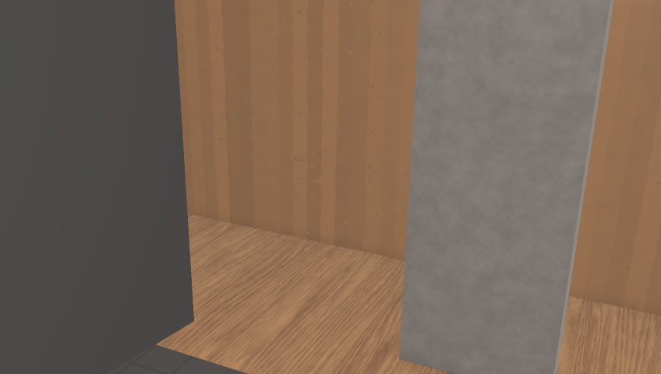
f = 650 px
<question>What's the z-distance of the surface at [529, 363] from the camera? Tell me briefly.</question>
<answer>Somewhere near 1.96m.</answer>
<question>Along the viewing direction, how far away is the surface at [5, 369]? Tell me briefly.</question>
<answer>Roughly 0.33m from the viewpoint.</answer>
<question>Who is nearer to the camera, the surface at [199, 298] or the surface at [84, 361]? Answer in a sentence.</question>
<answer>The surface at [84, 361] is in front.</answer>
<question>how far away is the surface at [641, 262] from the camera in this shot
Tell me briefly.</question>
<answer>2.44m or so.</answer>
